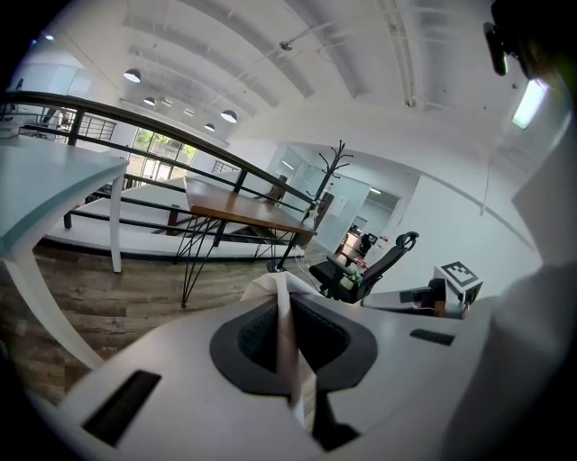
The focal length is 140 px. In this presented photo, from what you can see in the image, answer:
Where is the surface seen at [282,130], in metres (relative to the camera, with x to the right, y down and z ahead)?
(-0.072, -2.622, 3.172)

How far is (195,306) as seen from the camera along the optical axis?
28.77 inches

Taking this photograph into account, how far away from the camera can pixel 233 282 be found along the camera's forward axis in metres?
1.114

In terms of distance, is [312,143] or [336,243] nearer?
[312,143]

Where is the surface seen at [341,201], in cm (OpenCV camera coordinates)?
(168.2, -81.1, 388.6)

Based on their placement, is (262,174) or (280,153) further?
(280,153)

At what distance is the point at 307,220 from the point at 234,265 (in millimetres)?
892

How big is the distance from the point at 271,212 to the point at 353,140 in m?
2.172

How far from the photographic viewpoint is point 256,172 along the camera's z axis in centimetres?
114.1

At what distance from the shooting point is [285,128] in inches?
122.49

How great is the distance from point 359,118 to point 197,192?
2.986 m

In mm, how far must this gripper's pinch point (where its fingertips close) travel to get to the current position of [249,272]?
1354

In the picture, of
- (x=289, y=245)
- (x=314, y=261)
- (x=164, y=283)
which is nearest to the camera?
(x=164, y=283)

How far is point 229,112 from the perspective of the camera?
2.811m

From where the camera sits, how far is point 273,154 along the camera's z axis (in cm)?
351.4

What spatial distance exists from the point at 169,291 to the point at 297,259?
68.63 inches

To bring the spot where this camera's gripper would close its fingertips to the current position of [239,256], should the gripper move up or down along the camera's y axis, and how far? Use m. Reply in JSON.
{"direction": "down", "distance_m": 0.247}

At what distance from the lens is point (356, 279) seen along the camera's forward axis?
3.447 ft

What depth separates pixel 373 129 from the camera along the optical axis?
1803mm

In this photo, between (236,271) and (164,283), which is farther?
(236,271)

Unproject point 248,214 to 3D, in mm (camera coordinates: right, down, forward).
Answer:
(-183, -66, 659)

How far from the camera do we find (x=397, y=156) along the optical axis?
1557 millimetres

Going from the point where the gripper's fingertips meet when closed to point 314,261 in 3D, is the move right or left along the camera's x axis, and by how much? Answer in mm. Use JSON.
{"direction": "right", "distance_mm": 524}

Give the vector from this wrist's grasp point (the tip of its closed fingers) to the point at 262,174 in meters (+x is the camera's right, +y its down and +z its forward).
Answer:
(-0.214, -0.548, 1.079)

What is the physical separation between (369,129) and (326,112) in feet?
3.742

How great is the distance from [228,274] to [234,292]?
0.212m

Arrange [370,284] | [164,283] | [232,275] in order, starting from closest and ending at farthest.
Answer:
[164,283]
[370,284]
[232,275]
